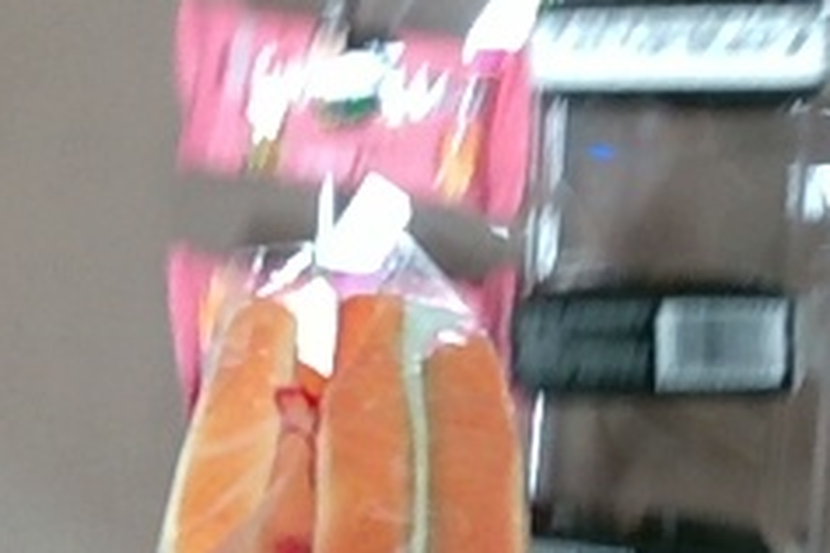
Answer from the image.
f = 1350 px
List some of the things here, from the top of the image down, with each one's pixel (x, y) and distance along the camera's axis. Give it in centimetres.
pink snack package: [201, 285], 45.4 cm
black snack bar: [702, 337], 34.8 cm

